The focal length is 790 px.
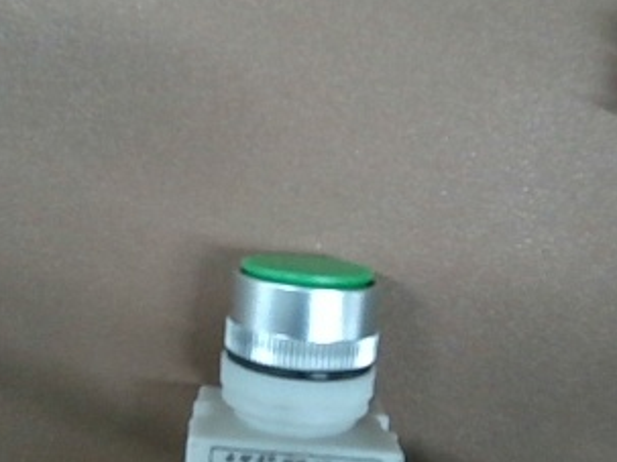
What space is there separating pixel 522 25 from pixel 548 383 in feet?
0.234

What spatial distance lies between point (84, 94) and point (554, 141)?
0.091m

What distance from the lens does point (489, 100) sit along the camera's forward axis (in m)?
0.154

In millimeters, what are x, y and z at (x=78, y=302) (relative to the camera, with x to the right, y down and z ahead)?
(-45, 14, 153)

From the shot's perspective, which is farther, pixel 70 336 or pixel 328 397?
pixel 70 336

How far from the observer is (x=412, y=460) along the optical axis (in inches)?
6.33

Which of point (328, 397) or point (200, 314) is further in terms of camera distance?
point (200, 314)

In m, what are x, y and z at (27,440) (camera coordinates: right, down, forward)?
(-0.056, 0.042, 0.155)

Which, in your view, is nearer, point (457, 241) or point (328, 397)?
point (328, 397)

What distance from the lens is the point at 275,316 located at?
133mm

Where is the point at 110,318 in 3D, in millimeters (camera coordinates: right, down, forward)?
(-39, 17, 154)

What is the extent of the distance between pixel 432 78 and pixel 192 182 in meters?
0.050

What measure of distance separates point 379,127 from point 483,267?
0.035 m

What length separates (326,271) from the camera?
13.9cm

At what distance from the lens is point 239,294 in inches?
5.46

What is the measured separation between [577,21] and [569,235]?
4.1cm

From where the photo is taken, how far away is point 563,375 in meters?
0.161

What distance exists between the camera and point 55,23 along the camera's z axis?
14.7 cm

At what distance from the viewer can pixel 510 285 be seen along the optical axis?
158 mm

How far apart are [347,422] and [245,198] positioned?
4.7cm

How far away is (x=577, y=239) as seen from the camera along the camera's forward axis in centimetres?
15.8
